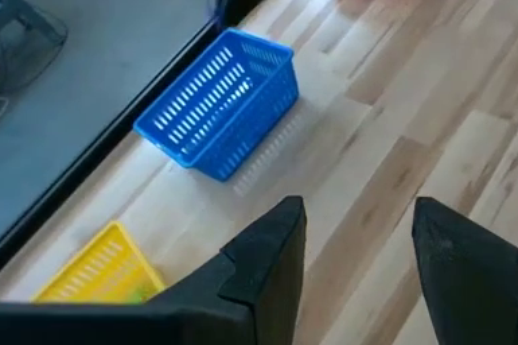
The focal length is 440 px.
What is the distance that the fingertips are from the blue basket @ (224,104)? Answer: 42.2 centimeters.
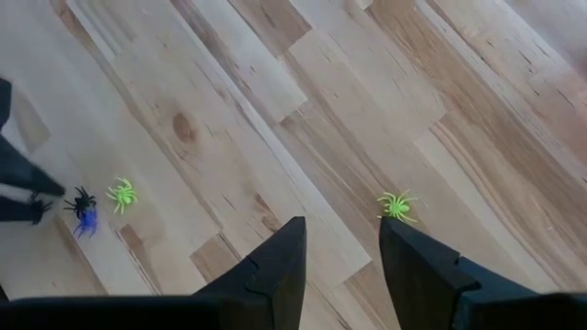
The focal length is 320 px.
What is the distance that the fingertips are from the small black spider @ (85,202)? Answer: 31.4 centimeters.
